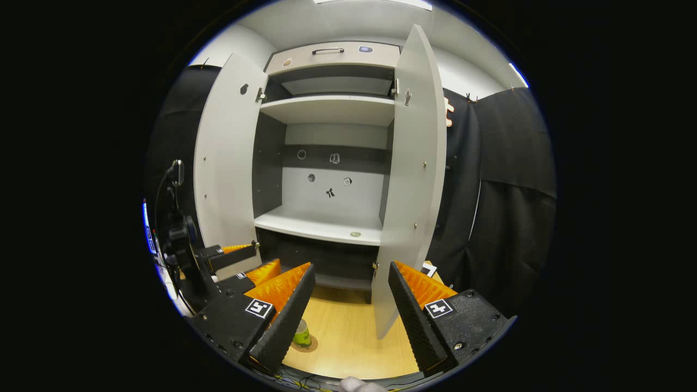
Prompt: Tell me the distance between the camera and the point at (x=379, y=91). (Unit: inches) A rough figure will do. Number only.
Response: 19

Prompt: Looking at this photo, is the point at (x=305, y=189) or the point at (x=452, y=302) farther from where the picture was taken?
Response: point at (x=305, y=189)

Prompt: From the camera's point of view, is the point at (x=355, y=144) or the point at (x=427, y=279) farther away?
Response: point at (x=355, y=144)

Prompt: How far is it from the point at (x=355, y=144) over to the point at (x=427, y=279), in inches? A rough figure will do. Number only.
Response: 26

